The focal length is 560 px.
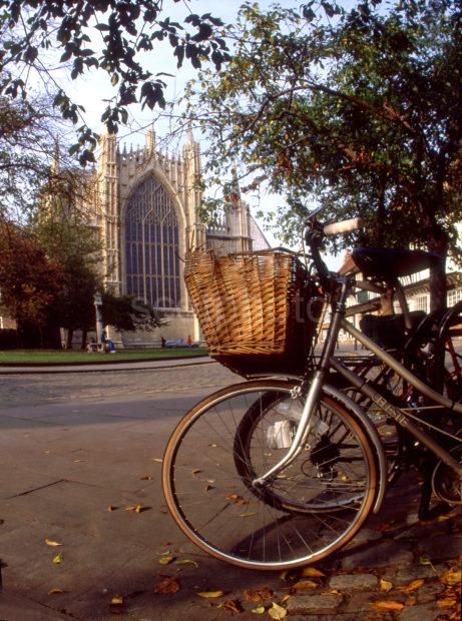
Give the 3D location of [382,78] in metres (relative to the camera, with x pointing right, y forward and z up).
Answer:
(2.25, 8.38, 3.45)

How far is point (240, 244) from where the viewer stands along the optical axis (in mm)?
64250

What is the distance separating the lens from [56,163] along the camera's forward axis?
1341cm

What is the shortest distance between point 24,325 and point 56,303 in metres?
2.31

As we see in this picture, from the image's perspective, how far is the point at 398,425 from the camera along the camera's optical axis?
2318 mm

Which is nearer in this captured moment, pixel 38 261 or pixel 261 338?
pixel 261 338

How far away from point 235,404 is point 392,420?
28.3 inches

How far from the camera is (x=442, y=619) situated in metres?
1.61

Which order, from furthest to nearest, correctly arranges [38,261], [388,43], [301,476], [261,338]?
[38,261]
[388,43]
[301,476]
[261,338]

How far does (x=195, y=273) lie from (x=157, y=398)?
6.00 m

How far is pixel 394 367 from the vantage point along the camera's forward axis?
2221 mm

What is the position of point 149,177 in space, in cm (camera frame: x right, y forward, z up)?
(-839, 5822, 1372)

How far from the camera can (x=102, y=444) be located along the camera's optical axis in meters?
4.42

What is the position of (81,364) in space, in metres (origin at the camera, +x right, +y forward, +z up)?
(-4.89, 18.44, -1.75)

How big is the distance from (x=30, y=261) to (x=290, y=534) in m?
28.6

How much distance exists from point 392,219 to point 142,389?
5643 mm

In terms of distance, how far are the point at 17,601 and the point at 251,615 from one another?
2.52ft

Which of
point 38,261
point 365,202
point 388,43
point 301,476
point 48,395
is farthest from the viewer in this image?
point 38,261

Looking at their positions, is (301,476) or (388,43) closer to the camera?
(301,476)

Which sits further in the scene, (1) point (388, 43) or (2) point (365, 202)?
(2) point (365, 202)

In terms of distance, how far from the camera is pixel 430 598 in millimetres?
1767

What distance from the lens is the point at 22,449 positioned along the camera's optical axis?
4.25 m

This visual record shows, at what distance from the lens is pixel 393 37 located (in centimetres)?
736
